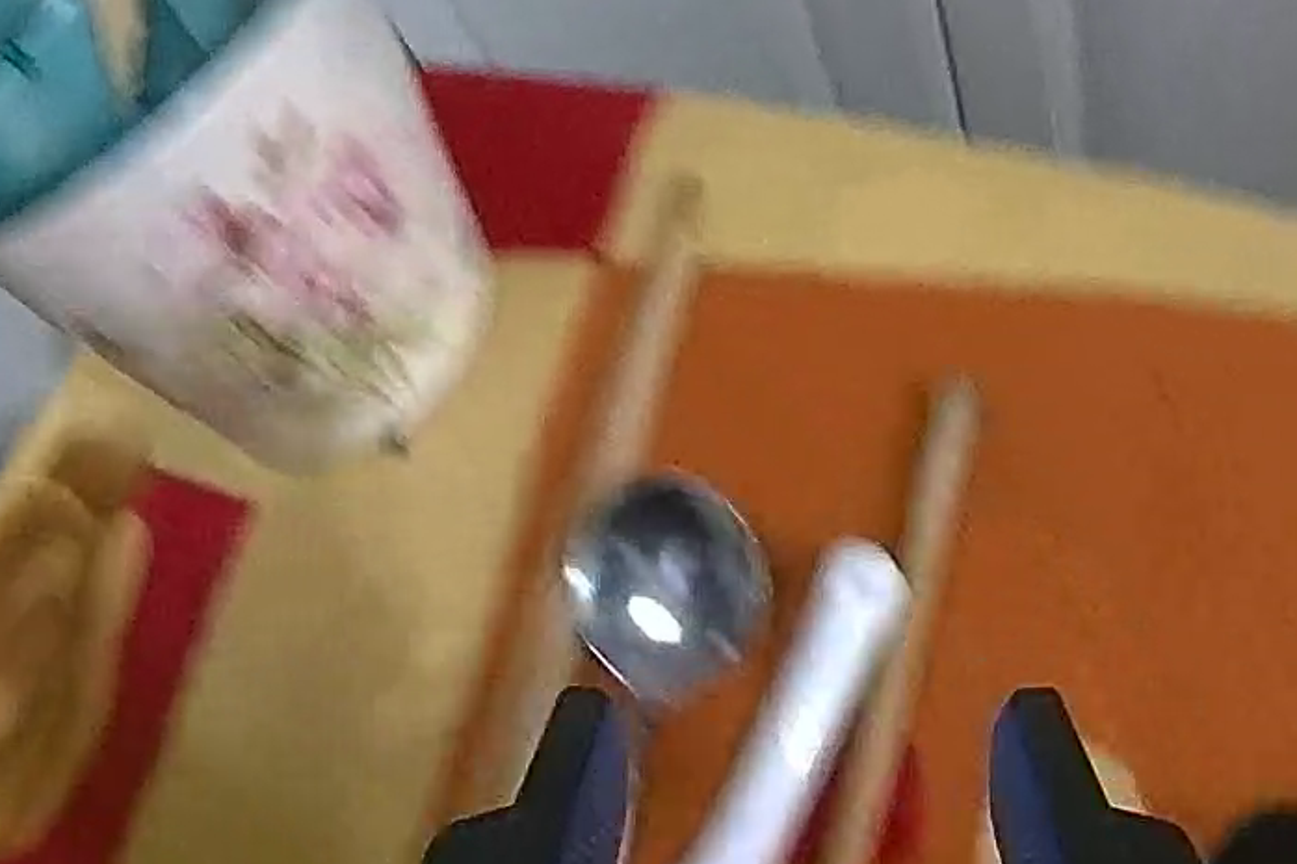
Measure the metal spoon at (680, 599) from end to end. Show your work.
Actual size ~ 4.0 cm
Opposite edges: (592, 511), (739, 658)
Size in pixels = sqrt((739 - 592)**2 + (658 - 511)**2) = 208 px
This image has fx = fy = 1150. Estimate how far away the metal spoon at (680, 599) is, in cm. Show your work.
Depth = focal length * actual size / size in pixels = 1150 * 4.0 / 208 = 22.1 cm
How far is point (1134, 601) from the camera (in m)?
0.207
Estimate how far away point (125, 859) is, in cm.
23.1
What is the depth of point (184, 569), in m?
0.273
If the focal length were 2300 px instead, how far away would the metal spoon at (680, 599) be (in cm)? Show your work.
Depth = focal length * actual size / size in pixels = 2300 * 4.0 / 208 = 44.2 cm
